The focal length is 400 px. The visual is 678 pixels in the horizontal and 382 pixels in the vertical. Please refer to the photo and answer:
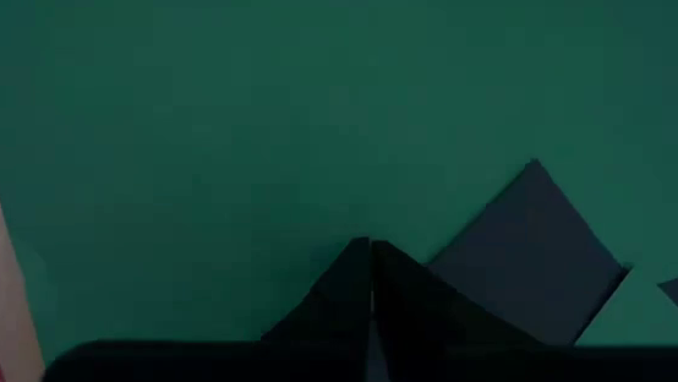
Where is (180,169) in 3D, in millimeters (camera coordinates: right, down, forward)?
(-39, -5, 98)

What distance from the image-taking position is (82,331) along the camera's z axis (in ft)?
0.305

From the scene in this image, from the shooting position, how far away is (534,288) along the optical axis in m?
0.117

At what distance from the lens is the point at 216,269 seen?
9.9cm

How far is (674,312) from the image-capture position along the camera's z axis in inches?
5.01

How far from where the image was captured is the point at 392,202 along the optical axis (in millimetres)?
109

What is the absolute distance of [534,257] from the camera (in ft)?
0.385

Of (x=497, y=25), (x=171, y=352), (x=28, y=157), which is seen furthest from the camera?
(x=497, y=25)

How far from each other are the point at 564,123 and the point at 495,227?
39mm

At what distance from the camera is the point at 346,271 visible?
3.29 inches

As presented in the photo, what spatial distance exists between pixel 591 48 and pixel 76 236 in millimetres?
154

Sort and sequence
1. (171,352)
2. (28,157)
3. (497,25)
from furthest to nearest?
(497,25) > (28,157) > (171,352)

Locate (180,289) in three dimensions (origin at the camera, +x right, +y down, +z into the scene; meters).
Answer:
(-0.039, 0.024, 0.097)

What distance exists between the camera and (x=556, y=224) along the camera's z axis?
119 millimetres

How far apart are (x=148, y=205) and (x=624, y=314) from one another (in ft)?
0.469

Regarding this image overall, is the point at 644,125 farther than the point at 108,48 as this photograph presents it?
Yes

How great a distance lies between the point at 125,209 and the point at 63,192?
15mm

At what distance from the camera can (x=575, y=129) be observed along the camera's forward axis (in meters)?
0.120

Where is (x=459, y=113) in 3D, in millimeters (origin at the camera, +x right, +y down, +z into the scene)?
(34, -22, 113)

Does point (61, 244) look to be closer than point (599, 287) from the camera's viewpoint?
Yes

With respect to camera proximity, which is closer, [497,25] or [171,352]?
[171,352]

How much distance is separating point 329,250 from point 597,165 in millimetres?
87

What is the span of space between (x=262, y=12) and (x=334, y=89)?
0.089ft
